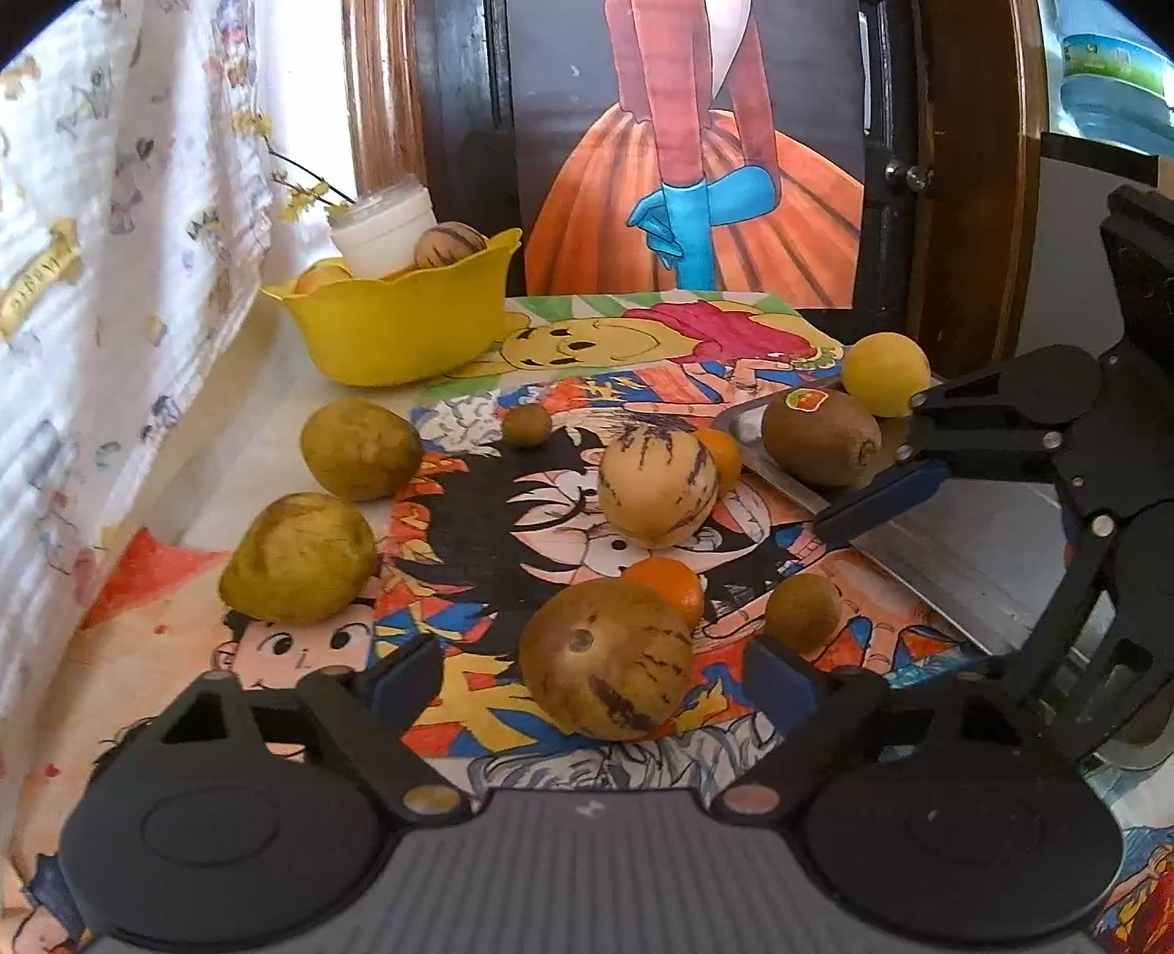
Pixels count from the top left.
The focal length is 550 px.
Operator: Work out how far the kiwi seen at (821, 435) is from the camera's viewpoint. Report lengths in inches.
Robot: Roughly 9.5 inches.
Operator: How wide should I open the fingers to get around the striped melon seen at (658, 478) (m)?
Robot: Roughly 0.050 metres.
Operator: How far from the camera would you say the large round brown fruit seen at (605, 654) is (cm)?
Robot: Roughly 14.0 centimetres.
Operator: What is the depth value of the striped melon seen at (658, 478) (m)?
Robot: Roughly 0.211 metres.
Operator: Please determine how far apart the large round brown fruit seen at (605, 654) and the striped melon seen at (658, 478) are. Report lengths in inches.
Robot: Roughly 3.5 inches.
